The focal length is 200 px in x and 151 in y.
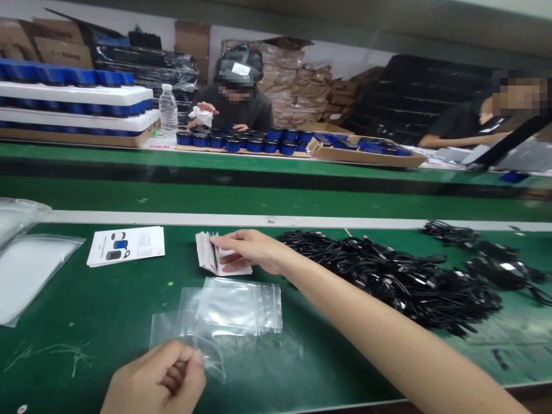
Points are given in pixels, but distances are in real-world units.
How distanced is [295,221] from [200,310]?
0.938 ft

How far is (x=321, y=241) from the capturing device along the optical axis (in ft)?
1.38

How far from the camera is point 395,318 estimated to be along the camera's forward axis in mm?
228

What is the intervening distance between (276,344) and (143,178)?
866 millimetres

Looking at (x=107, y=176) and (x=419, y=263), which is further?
(x=107, y=176)

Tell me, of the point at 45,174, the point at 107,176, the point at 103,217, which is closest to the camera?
the point at 103,217

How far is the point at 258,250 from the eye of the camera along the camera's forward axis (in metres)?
0.26

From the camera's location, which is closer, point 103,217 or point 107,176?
point 103,217

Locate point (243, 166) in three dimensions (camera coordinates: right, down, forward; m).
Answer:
(-0.114, -0.191, 0.707)

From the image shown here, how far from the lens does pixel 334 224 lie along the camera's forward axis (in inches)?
19.08

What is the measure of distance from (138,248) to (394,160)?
950 mm

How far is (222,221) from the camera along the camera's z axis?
40.1cm

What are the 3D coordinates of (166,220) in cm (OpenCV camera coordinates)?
(-21.0, 3.4, 36.4)

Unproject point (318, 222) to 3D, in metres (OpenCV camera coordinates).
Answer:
(0.087, 0.043, 0.477)

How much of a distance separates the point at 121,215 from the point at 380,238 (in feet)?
1.75

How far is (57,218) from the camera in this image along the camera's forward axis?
0.30 m

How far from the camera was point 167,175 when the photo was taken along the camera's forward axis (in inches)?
37.22

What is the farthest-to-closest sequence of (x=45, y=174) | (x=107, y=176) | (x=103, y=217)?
(x=107, y=176), (x=45, y=174), (x=103, y=217)

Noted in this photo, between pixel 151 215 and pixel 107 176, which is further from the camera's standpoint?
pixel 107 176

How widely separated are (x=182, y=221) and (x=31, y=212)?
25.8cm

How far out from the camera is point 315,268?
0.25m

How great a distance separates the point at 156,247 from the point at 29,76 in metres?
0.72

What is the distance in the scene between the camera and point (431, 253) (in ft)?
1.64
